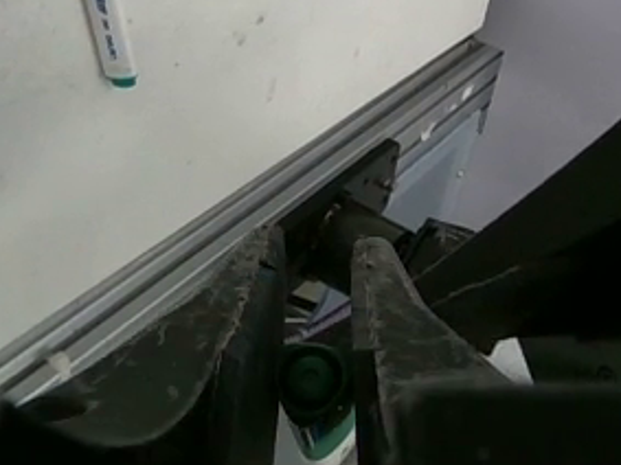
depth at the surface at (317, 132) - 55.3 cm.
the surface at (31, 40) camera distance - 31.6 cm.
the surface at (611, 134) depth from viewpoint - 16.7 cm.
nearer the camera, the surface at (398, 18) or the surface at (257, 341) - The surface at (257, 341).
